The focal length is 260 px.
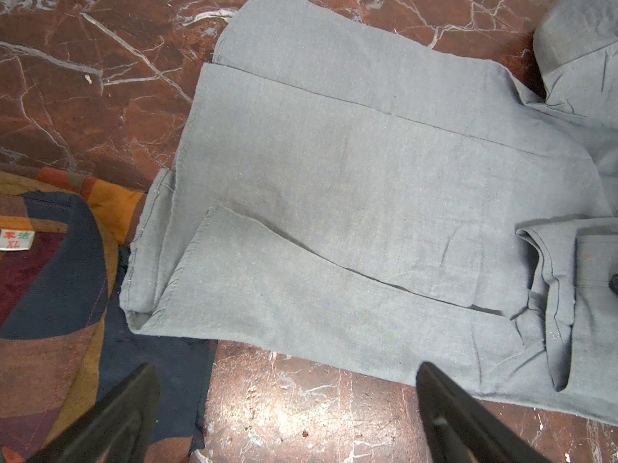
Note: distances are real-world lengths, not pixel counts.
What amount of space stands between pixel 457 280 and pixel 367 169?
140 mm

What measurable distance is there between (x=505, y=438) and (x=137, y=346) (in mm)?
206

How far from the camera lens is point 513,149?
317 mm

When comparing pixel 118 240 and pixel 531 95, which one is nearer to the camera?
pixel 118 240

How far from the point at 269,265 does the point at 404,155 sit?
0.601 ft

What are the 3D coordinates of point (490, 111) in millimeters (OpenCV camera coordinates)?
(208, -129, 317)

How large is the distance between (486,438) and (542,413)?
330 millimetres

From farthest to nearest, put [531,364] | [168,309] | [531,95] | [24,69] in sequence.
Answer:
1. [531,95]
2. [531,364]
3. [24,69]
4. [168,309]

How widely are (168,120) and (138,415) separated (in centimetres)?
23.5

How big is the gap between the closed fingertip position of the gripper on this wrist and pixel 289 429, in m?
0.182

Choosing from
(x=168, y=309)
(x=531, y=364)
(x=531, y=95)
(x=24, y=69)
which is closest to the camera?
(x=168, y=309)

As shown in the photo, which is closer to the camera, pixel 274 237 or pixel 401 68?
pixel 274 237

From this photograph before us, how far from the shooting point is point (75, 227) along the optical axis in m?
0.154

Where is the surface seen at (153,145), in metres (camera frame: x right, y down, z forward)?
(-0.146, -0.075, 0.232)

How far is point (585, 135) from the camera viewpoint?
324mm

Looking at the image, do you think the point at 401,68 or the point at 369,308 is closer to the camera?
the point at 369,308

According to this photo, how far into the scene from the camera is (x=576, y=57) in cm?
28.5

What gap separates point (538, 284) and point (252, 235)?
30.7 centimetres

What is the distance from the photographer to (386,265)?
0.267 metres

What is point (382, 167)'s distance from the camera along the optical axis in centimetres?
28.0

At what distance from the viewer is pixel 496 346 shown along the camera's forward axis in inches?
10.92

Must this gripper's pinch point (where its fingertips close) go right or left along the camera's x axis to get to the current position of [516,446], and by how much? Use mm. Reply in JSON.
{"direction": "right", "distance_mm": 55}

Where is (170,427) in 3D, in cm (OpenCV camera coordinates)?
(-10.5, 13.8, 18.8)

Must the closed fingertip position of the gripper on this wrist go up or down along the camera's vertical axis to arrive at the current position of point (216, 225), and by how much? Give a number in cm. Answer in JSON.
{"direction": "up", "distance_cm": 5.5}

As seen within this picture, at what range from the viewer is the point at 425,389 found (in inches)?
3.59

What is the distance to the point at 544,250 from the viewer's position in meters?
0.297

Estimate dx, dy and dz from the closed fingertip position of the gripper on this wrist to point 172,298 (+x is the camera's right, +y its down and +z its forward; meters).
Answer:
(-0.088, -0.006, 0.082)
